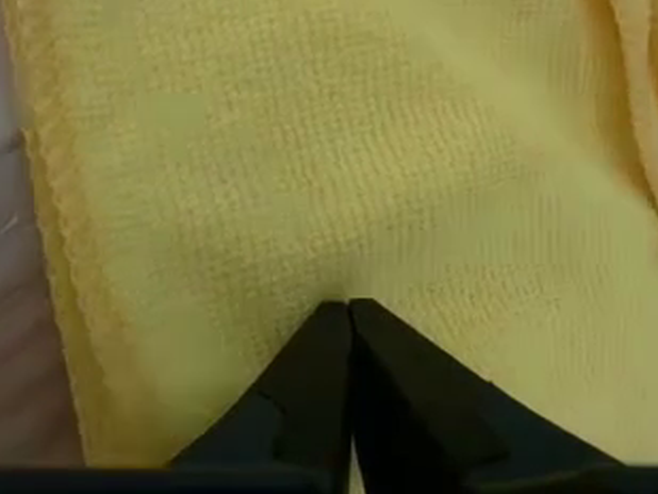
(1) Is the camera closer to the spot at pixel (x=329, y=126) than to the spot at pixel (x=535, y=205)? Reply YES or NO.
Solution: YES
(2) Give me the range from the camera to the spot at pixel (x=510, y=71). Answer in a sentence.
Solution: It's about 13.0 cm away.
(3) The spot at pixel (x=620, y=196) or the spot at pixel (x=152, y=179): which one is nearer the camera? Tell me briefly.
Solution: Closer: the spot at pixel (x=152, y=179)
